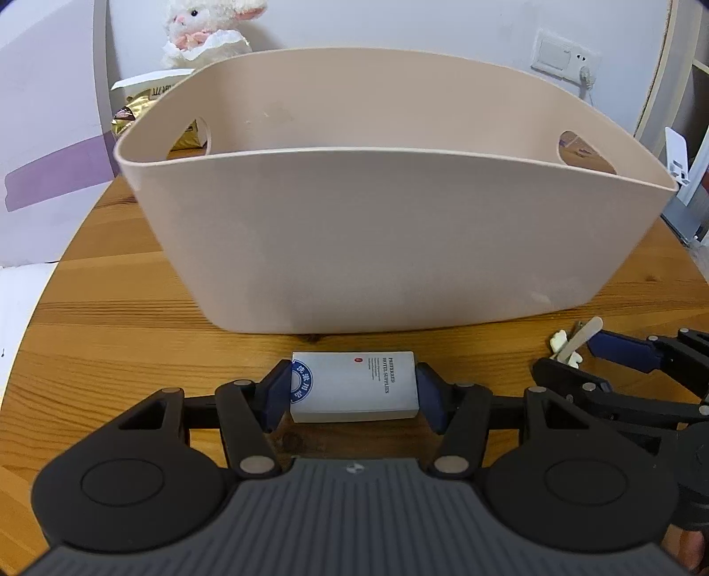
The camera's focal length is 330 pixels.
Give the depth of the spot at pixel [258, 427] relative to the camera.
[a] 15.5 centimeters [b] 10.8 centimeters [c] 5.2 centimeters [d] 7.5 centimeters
[d] 7.5 centimeters
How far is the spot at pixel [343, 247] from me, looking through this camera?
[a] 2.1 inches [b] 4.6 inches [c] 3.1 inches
[b] 4.6 inches
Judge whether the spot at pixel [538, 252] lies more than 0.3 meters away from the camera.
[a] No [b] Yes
[a] No
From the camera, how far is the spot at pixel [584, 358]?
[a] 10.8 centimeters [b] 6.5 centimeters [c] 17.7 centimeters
[c] 17.7 centimeters
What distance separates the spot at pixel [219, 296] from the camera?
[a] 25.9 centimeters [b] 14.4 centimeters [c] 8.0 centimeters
[b] 14.4 centimeters
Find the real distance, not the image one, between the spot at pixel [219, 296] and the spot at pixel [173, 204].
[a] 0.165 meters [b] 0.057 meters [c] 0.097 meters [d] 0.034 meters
[b] 0.057 meters
